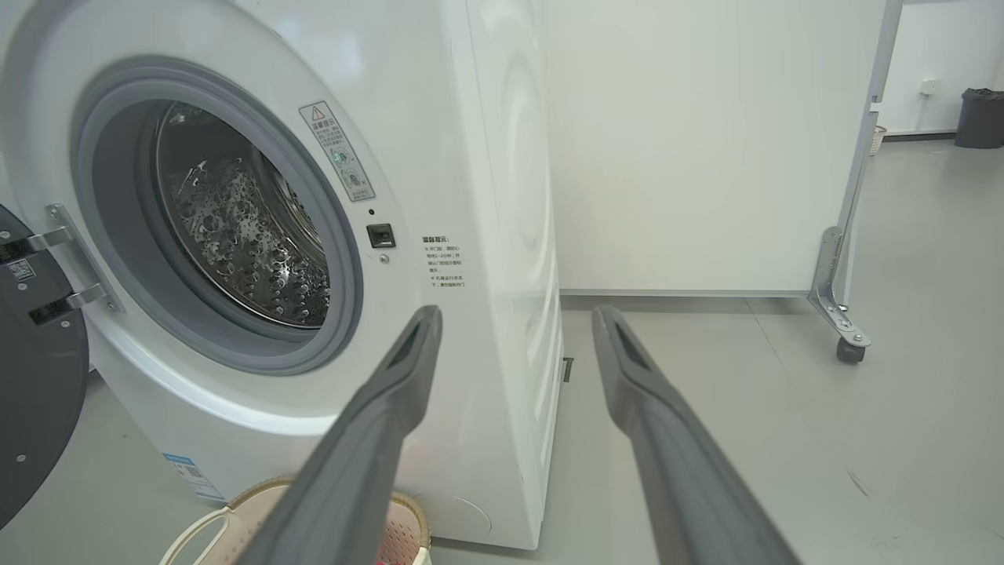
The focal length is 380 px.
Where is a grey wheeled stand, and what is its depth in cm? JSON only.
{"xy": [852, 344], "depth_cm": 74.2}
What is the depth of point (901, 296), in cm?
92.7
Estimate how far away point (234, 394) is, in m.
0.494
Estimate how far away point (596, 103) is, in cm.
78.2
